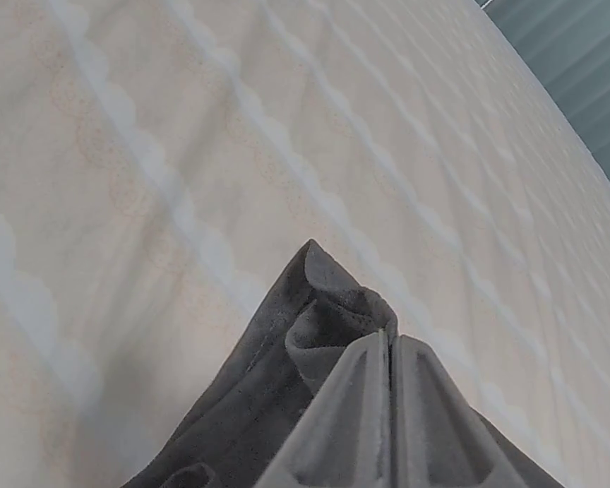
**whats closer to the camera the point at (518, 322) or the point at (397, 19)**
point at (518, 322)

**Compared with the point at (211, 22), is the point at (602, 241) closer to the camera?**
no

**Find the depth of the point at (256, 367). In millimetres, please. A rough figure will do.**
148

**Quick one: the point at (519, 337) nearer the lens than the point at (607, 104)?**
yes

